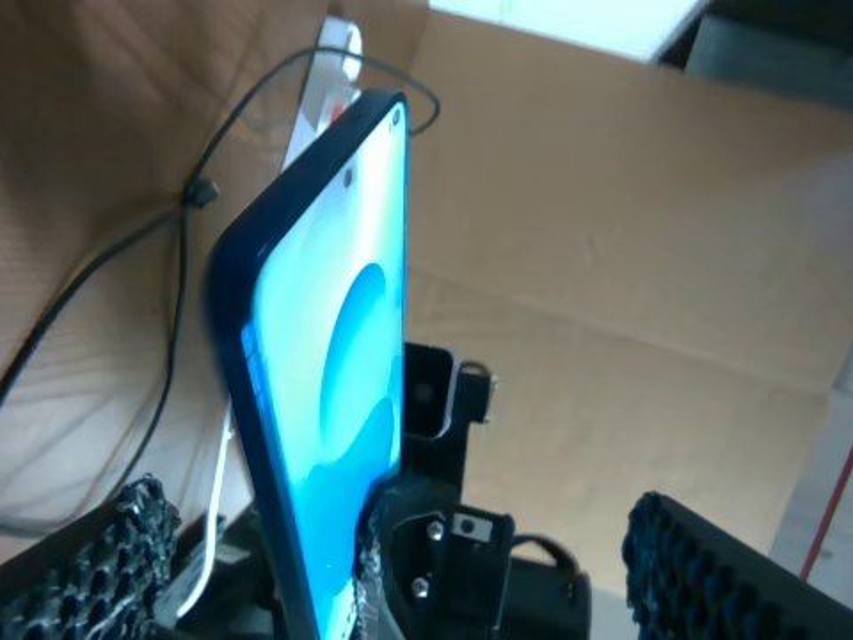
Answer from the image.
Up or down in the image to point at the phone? up
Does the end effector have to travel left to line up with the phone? yes
